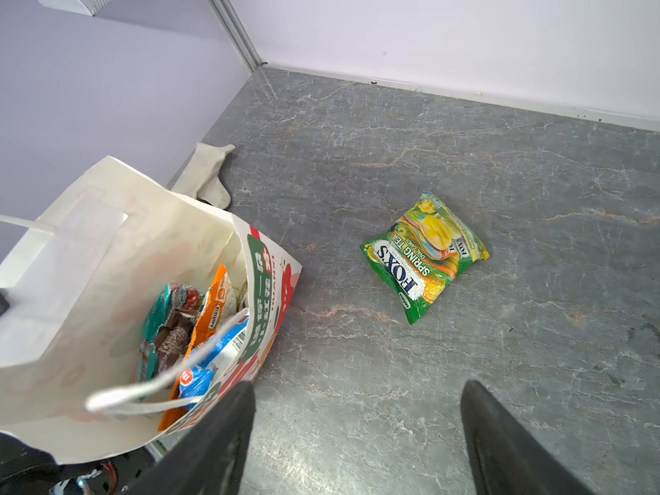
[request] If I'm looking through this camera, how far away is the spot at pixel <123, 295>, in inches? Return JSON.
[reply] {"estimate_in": 11.9}
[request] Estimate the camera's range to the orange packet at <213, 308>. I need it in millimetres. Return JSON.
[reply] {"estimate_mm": 287}
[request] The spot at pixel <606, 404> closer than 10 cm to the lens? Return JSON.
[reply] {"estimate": false}
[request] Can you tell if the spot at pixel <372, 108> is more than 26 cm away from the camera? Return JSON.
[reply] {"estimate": true}
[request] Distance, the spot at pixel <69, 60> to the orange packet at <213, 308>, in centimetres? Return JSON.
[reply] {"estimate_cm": 55.1}
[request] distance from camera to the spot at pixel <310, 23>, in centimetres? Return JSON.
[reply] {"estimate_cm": 58.9}
